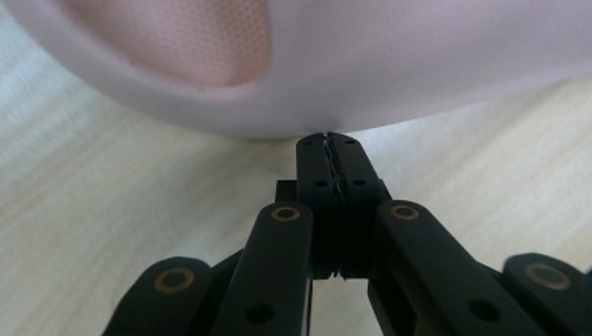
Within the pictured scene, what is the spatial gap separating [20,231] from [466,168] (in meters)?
0.16

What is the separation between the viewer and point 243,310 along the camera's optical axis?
53 mm

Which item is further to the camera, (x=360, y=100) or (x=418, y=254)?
(x=360, y=100)

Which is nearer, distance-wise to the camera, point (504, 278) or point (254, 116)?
point (504, 278)

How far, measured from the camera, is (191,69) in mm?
95

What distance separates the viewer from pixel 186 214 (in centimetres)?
12.0

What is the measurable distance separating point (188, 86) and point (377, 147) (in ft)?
0.23

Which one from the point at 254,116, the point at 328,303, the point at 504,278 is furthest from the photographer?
the point at 328,303

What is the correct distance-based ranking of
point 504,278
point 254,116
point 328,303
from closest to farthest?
point 504,278, point 254,116, point 328,303

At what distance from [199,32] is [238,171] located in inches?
1.88

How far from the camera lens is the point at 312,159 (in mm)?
93

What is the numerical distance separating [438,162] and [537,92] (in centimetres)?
4.9

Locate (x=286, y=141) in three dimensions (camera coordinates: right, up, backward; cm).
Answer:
(-0.3, 0.9, -10.9)

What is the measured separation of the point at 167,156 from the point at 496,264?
0.469ft

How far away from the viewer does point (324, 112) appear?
0.335ft

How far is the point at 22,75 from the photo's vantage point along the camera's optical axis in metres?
0.10

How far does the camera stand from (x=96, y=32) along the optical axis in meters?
0.10

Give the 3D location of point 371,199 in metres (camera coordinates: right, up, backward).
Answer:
(0.019, -0.008, -0.082)

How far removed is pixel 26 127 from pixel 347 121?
105mm

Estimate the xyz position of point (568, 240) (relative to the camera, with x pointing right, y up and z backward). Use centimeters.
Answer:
(12.3, -3.3, -14.5)

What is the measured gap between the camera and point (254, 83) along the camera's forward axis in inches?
3.86

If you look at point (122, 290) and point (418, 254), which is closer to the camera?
point (418, 254)

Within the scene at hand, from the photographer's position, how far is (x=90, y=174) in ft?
0.37
